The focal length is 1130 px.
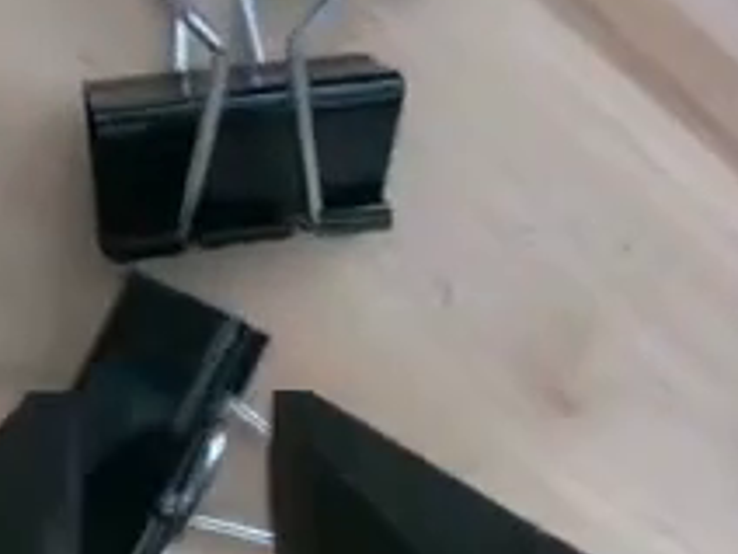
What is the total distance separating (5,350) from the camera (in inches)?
4.92

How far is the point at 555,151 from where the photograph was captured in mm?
143

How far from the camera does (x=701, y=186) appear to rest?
0.148 m

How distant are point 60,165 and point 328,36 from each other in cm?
3.5

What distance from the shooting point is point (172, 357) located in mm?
121

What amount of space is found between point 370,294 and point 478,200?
17mm

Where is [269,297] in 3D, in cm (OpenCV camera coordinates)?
(-1.2, 0.2, 13.4)

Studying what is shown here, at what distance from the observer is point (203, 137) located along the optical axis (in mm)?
121

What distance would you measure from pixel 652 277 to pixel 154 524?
0.218 feet

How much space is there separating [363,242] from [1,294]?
4.3 centimetres

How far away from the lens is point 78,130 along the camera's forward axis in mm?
127

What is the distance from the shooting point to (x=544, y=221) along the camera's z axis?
0.143m

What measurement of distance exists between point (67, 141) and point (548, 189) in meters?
0.057

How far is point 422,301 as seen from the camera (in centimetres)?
13.9

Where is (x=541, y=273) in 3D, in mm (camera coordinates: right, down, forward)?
(19, 0, 143)

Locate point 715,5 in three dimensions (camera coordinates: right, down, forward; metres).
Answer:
(0.040, -0.032, 0.148)

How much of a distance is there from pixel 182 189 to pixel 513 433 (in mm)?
50

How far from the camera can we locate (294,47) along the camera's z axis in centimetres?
13.1
